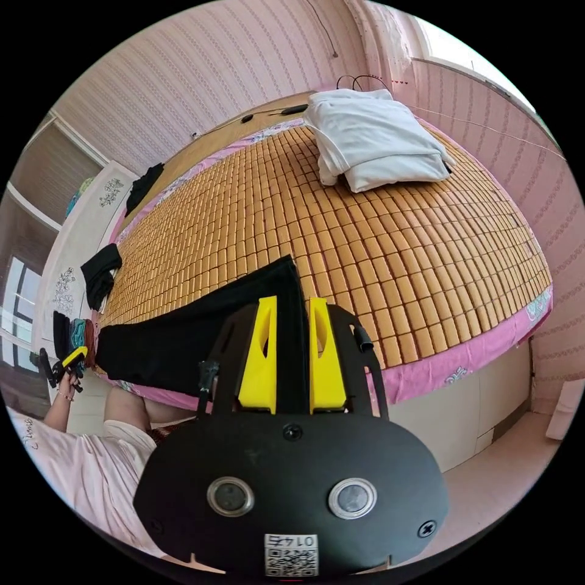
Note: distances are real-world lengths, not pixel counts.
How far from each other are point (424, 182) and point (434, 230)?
133 mm

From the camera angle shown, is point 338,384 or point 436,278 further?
point 436,278

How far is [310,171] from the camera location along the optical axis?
326mm

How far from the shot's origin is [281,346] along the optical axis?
235 mm

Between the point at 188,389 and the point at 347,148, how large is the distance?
1.701 feet

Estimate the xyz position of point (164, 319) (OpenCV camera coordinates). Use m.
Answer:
(-0.297, 0.046, 0.328)

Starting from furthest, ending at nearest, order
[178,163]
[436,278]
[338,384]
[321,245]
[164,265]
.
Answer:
[178,163] > [164,265] > [321,245] > [436,278] > [338,384]

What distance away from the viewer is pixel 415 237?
215 millimetres

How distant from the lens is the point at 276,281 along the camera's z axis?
10.40 inches

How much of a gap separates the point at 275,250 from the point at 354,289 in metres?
0.148

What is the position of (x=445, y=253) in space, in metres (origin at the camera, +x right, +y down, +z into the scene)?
(0.230, -0.069, 0.194)

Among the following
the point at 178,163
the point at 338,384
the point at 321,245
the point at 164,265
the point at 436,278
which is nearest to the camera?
the point at 338,384

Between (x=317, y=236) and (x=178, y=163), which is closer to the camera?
(x=317, y=236)

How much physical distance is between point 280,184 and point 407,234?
28.9 centimetres

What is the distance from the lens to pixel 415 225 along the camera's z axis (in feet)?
0.721

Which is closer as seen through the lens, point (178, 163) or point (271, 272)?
point (271, 272)

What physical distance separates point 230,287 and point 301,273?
0.412 feet

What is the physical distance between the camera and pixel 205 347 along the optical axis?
0.275 meters

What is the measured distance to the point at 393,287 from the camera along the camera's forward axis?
8.25 inches

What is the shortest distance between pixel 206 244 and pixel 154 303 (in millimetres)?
220

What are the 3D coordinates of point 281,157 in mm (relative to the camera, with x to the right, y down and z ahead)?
(-33, -395, 381)

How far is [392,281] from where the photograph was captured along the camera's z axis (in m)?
0.211

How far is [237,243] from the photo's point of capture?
0.318 meters
